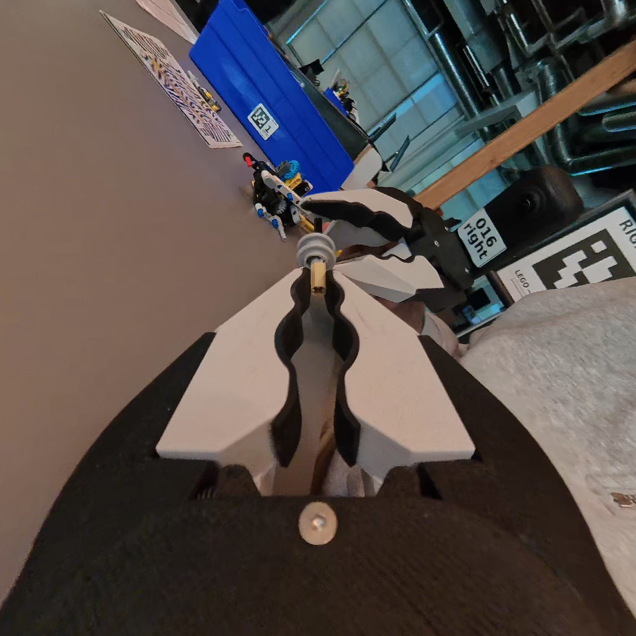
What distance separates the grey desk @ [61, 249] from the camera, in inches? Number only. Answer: 5.6
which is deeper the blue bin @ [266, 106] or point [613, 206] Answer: point [613, 206]
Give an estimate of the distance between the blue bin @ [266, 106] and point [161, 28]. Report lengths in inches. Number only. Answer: 6.3
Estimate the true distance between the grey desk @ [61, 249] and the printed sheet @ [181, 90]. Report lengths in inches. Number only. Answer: 12.6
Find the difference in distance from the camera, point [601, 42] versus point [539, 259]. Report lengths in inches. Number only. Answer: 77.3
